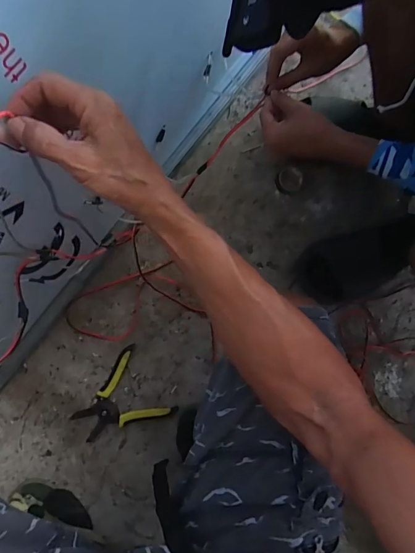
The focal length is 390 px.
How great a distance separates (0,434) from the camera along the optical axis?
63.9 cm

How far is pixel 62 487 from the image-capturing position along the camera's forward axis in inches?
25.61

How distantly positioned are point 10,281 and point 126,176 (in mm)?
301

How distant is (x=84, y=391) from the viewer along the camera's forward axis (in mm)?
661

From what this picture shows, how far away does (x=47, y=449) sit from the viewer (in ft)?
2.123

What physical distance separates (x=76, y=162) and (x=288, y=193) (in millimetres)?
519

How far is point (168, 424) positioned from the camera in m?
0.674

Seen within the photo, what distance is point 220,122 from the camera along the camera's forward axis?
2.361 ft

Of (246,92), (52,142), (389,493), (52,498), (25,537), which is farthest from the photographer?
(246,92)

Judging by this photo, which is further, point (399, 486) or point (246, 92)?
point (246, 92)

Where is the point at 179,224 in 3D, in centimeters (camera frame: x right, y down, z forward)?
(-2.3, -4.3, 31.9)

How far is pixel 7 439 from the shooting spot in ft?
2.103

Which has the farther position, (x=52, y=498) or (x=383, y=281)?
(x=383, y=281)

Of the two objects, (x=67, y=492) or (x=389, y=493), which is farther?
(x=67, y=492)

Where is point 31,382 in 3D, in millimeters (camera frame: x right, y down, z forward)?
(-293, 176, 647)

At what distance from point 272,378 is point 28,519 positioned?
0.347 metres

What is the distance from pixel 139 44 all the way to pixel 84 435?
1.942ft

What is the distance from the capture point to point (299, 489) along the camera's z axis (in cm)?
40.0

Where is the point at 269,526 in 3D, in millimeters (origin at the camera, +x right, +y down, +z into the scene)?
(64, 259, 403)

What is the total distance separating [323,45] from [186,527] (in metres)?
0.629

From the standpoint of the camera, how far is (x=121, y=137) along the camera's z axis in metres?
0.296

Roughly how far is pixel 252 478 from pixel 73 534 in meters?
0.258

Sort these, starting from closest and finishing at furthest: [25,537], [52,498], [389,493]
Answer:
[389,493] → [25,537] → [52,498]
